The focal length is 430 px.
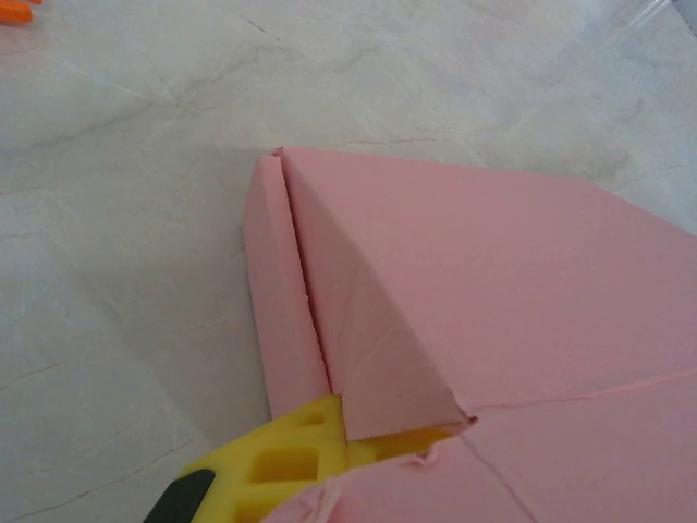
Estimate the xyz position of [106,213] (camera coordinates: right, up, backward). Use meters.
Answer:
(-0.078, 0.017, -0.141)

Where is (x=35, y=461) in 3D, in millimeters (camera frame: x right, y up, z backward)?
(-78, -51, -108)

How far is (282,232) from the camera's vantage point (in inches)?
4.76

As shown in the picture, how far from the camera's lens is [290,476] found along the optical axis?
7.2 cm

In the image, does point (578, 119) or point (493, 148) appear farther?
point (578, 119)

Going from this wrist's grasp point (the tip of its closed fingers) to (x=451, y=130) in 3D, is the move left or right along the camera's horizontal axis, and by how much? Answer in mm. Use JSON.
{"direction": "right", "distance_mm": 60}

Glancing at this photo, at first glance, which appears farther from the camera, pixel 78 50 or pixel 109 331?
pixel 78 50

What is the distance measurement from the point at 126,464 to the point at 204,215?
0.083 metres

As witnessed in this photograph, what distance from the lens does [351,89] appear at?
217mm

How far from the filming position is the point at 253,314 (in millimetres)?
147

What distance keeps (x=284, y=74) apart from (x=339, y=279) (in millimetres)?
140

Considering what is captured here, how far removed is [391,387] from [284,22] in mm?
206

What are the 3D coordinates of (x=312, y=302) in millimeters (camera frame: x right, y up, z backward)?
(-8, -10, -111)

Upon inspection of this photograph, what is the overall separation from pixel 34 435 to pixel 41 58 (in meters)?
0.130

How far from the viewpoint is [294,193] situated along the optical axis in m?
0.124

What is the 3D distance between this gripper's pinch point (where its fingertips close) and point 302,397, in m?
0.016

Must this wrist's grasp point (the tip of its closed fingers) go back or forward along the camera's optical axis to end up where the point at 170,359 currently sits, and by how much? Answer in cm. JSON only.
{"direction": "forward", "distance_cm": 3.8}

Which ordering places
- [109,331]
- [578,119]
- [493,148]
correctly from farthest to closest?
[578,119], [493,148], [109,331]

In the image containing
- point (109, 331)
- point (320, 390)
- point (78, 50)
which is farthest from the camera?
point (78, 50)

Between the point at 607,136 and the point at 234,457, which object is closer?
the point at 234,457

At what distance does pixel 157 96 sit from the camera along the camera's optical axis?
167 mm

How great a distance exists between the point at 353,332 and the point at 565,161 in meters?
0.247

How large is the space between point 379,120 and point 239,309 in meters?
0.125

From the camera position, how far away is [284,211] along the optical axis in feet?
0.407

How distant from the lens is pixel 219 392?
0.435ft

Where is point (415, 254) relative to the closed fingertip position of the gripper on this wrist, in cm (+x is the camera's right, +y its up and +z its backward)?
(1.6, 3.7, -0.5)

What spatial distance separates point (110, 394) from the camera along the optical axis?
0.120m
